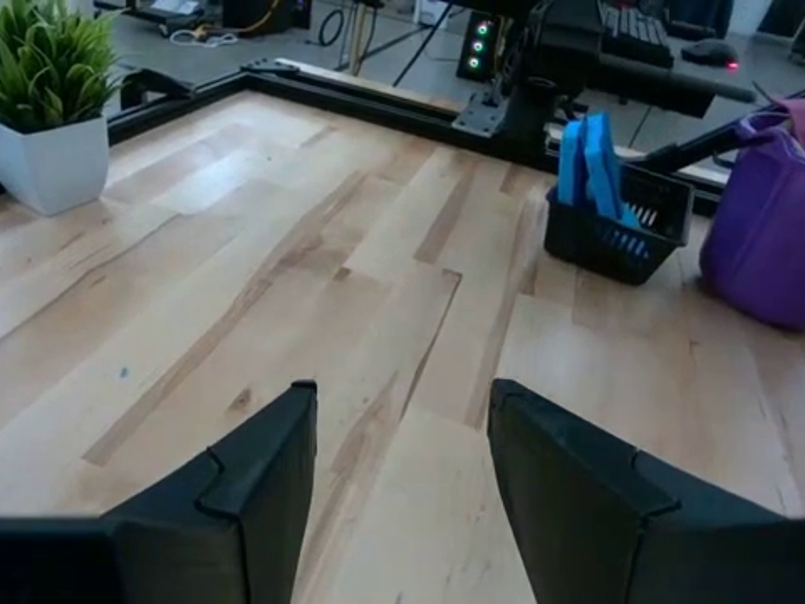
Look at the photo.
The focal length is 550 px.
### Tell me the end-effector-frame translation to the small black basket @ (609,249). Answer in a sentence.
It's 0.198 m right, 0.053 m down and 0.345 m forward in the gripper's frame.

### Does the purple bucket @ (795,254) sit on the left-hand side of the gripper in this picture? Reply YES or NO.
NO

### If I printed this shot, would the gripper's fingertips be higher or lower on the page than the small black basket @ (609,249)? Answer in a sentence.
The gripper's fingertips are lower in the shot.

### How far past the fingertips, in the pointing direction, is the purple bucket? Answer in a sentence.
That'd be 0.289 m.

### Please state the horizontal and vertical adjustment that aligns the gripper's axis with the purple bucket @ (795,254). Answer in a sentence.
The alignment correction needed for the purple bucket @ (795,254) in gripper coordinates is 0.310 m right and 0.043 m down.

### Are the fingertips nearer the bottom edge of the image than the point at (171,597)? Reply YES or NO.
NO.

